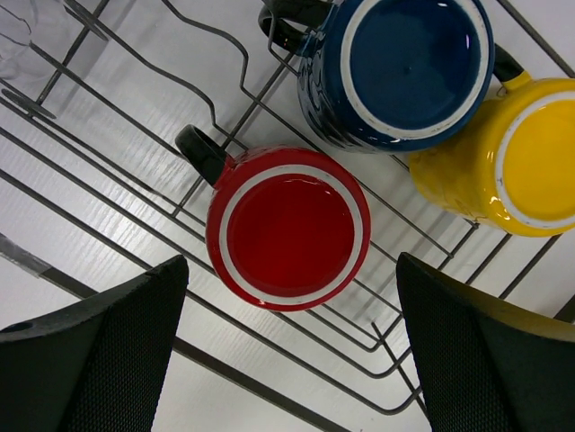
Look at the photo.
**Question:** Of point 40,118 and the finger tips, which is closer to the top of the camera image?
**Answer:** Point 40,118

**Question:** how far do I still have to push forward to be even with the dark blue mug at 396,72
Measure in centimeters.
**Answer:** 7 cm

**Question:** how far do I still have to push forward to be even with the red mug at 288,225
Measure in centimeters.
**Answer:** 2 cm

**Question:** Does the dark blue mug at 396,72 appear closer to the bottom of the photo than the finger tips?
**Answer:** No

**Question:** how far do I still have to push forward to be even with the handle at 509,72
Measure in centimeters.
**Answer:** 9 cm

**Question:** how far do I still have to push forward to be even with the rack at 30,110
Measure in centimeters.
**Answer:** 13 cm

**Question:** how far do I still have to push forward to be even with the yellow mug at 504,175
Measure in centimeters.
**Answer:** 5 cm

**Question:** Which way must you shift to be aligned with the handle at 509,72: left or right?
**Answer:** Right

